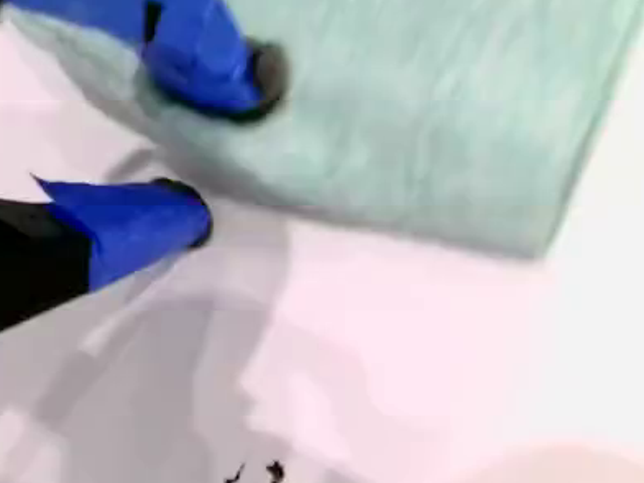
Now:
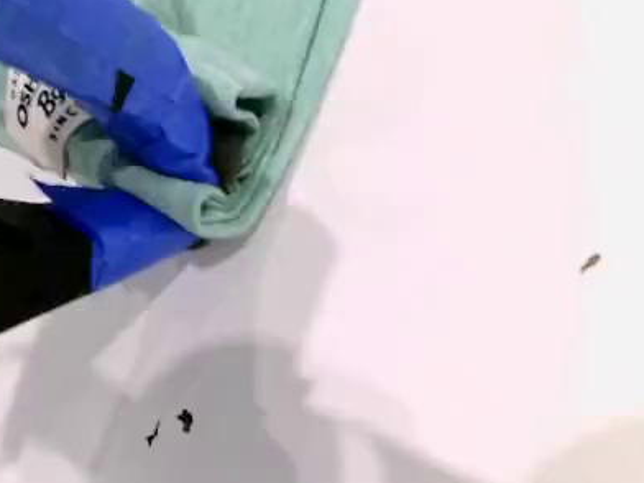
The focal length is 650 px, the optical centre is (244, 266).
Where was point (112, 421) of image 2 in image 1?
[183, 448]
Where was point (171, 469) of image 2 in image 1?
out of view
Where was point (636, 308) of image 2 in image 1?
out of view
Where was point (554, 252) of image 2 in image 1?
out of view
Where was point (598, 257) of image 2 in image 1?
out of view
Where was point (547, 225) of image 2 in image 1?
out of view
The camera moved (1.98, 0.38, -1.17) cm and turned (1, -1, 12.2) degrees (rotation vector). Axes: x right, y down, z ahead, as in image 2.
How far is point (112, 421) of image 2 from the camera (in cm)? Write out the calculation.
Same point in image 1: (183, 448)
Lens distortion: small
Corrected for the turn = (183, 448) rotated by (-1, 1, -12.2) degrees = (235, 468)
Parallax in x = 235 − 112 = 123 px
Pixels from centre = 235 − 244 = -9 px
Depth = (focal length × move right − pixels from centre × move ahead) / parallax = (650 × 1.98 − (-9) × (-1.17)) / 123 = (1287 − 10.53) / 123 = 1276.47 / 123 = 10.4 cm
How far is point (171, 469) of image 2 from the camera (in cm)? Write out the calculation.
Same point in image 1: out of view, so can't triangulate
Depth ≈ 9.7 cm
